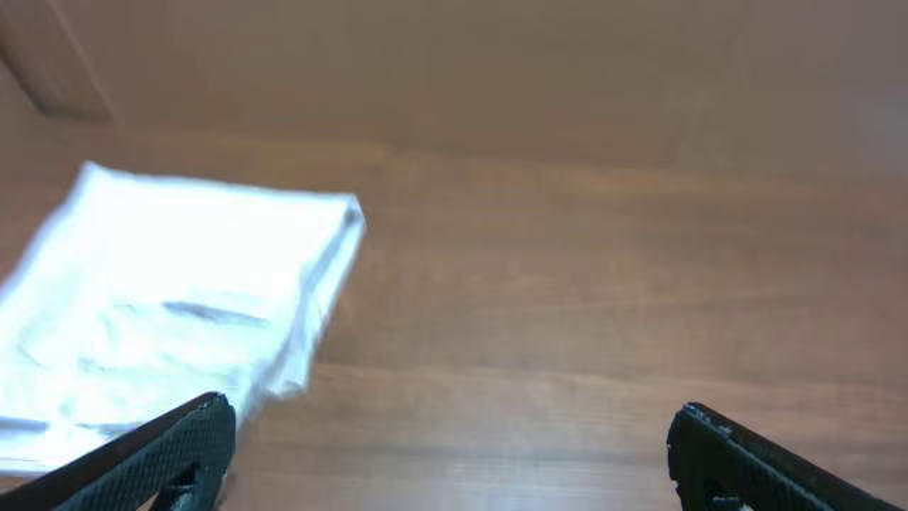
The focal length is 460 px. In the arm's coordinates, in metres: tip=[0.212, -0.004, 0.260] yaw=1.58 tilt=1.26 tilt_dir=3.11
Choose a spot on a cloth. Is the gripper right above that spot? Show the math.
Cloth: pixel (168, 293)
Going straight down, the gripper lands: below the picture
Error right in the picture ~ -0.221 m
Error up in the picture ~ 0.215 m
Picture right, in the arm's axes = (cos(yaw), sin(yaw)) = (cos(1.58), sin(1.58)) = (-0.009, 1.000)
Picture up, in the arm's axes = (-sin(yaw), cos(yaw)) = (-1.000, -0.009)
Move = error right * picture right + error up * picture up = -0.221 * (-0.009, 1.000) + 0.215 * (-1.000, -0.009) = (-0.213, -0.223) m
Target = tip + move = (0.212, -0.004) + (-0.213, -0.223) = (-0.001, -0.227) m
Length of the move = sqrt((-0.213)**2 + (-0.223)**2) = 0.308 m
Lined up (within 0.02 m)? 0.308 >= 0.02, so no
